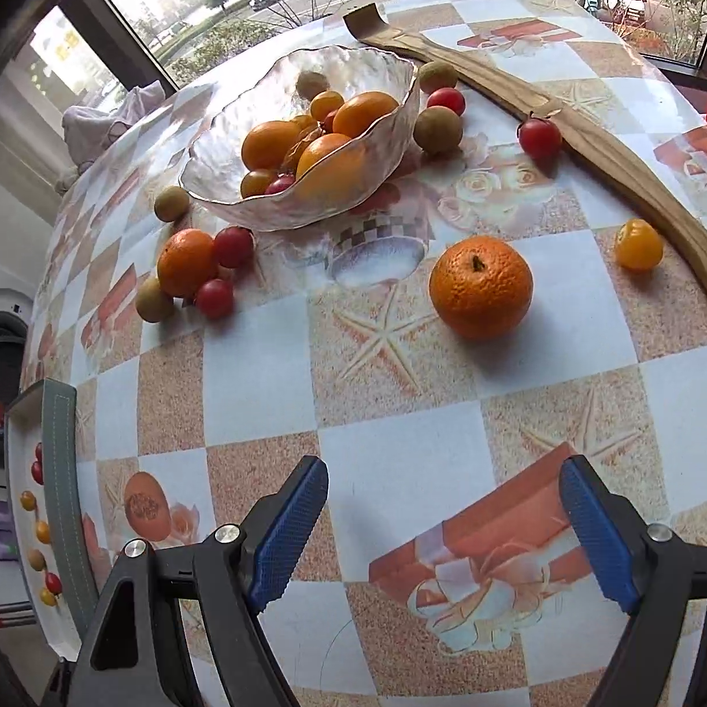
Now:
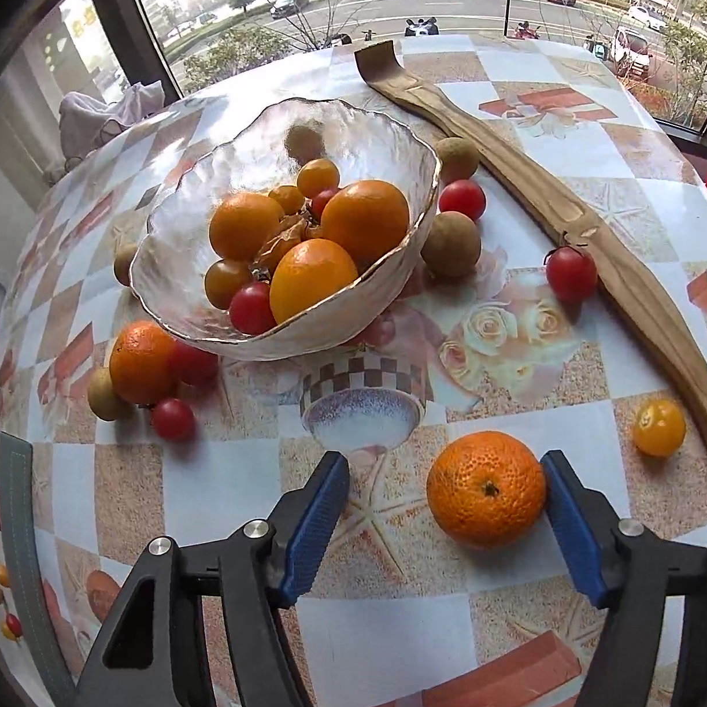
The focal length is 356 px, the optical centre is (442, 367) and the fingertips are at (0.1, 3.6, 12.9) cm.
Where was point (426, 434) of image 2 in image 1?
[431, 264]
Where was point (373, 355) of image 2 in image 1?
[383, 215]
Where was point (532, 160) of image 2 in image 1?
[503, 71]
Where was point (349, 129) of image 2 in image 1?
[347, 65]
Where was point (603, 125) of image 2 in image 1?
[569, 43]
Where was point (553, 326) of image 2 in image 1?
[531, 179]
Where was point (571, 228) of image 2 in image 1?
[538, 111]
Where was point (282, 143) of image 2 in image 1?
[293, 86]
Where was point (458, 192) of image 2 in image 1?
[440, 96]
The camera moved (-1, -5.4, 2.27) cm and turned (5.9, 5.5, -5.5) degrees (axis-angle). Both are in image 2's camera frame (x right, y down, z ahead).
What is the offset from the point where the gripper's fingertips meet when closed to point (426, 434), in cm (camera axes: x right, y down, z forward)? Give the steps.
In image 1: (431, 264)
Lens distortion: small
With the camera's turn undone = (431, 264) rotated by (-5.9, -5.5, 5.5) degrees = (405, 300)
Shift in y = 300 - 434 = -134 px
Pixels from centre = 300 - 367 = -67 px
Depth = (focal length * move down - pixels from centre * move ahead) / shift = (356 * (-5.4) - (-67) * 2.27) / (-134) = (-1922.4 - (-152.09)) / (-134) = -1770.31 / (-134) = 13.2 cm
Right of the camera = (x - centre x) * depth / focal length = (426 - 442) * 13.2 / 356 = -0.6 cm
Down from the camera = (y - centre y) * depth / focal length = (434 - 367) * 13.2 / 356 = 2.5 cm
From the fingertips = (right, down, depth) - fingertips = (-0.6, 2.5, 13.2) - (0.1, 3.6, 12.9) = (-0.7, -1.1, 0.3) cm
Between the fingers? maybe
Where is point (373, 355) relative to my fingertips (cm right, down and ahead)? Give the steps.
In image 1: (383, 215)
Lens distortion: too large to triangulate
Depth ≈ 13.8 cm
Right of the camera = (x - centre x) * depth / focal length = (373 - 442) * 13.8 / 356 = -2.7 cm
Down from the camera = (y - centre y) * depth / focal length = (355 - 367) * 13.8 / 356 = -0.5 cm
From the fingertips = (right, down, depth) - fingertips = (-2.7, -0.5, 13.8) - (0.1, 3.6, 12.9) = (-2.8, -4.1, 0.9) cm
Between the fingers? no
